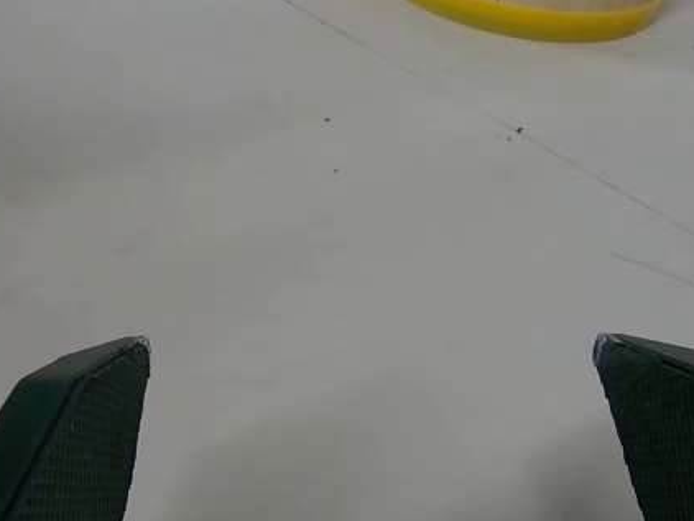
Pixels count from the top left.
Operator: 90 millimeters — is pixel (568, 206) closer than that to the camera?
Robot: No
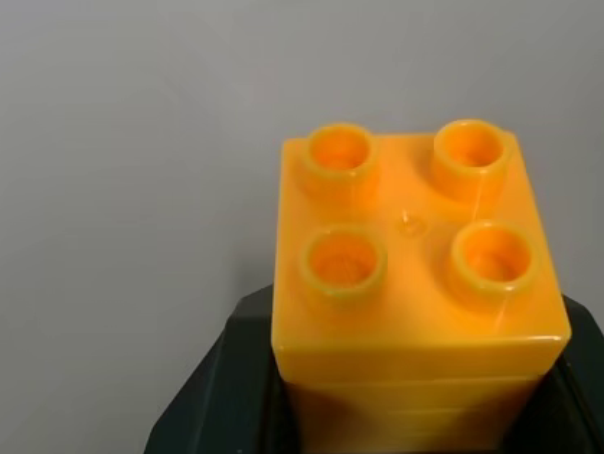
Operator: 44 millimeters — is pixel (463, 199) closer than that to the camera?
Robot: No
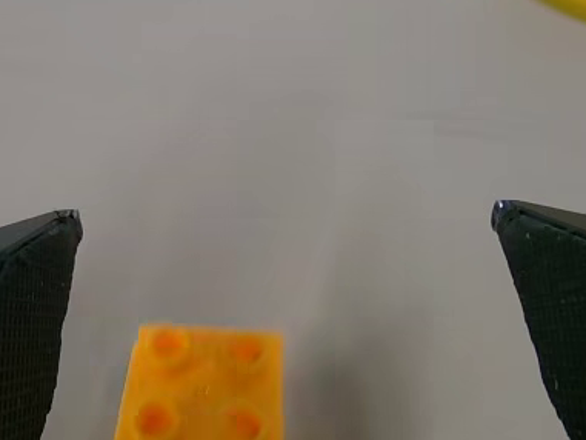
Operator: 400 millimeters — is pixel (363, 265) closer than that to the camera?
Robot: Yes
